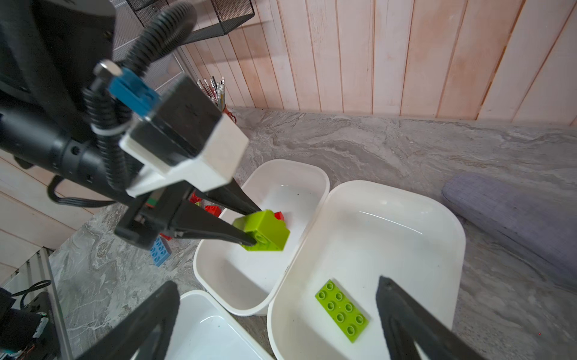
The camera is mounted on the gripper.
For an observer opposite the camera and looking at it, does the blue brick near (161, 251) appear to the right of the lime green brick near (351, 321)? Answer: Yes
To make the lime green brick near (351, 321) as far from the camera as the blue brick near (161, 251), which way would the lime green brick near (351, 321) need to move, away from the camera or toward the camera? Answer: Away from the camera
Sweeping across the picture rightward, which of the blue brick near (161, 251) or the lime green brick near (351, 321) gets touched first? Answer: The blue brick
